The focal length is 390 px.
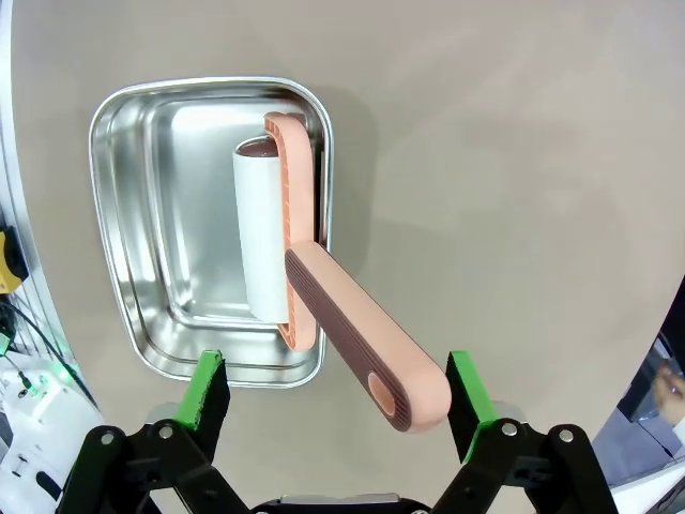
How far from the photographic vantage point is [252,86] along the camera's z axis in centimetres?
17.5

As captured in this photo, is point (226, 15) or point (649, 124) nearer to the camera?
point (226, 15)

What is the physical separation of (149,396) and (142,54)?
29.8 cm

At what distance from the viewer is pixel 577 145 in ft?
0.745

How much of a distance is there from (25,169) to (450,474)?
52.3 centimetres

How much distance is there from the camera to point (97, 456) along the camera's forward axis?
7.5 cm

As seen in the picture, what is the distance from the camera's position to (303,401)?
32.9 cm

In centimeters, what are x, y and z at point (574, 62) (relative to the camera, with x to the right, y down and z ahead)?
(15.2, -13.3, 20.1)

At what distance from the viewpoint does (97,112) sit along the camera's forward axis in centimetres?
15.7

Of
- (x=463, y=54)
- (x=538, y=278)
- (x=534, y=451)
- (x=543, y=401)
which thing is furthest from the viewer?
(x=543, y=401)

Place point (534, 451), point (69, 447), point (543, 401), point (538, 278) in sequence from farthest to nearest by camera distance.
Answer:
point (69, 447) → point (543, 401) → point (538, 278) → point (534, 451)

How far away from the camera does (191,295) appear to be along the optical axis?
10.80 inches

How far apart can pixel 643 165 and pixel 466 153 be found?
15.7 cm

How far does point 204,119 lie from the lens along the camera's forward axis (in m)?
0.216

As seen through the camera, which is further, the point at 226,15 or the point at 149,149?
the point at 149,149

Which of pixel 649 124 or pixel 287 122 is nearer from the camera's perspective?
pixel 287 122

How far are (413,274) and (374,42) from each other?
0.157 meters

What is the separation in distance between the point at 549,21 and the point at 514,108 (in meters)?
0.067

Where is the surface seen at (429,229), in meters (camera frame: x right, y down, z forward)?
(0.058, -0.023, 0.256)

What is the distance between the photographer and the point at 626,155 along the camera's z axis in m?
0.230

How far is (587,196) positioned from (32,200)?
1.392 ft

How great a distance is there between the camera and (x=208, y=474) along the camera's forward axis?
7.6cm

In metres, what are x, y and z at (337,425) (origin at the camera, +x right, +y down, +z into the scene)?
(-0.006, 0.153, 0.346)
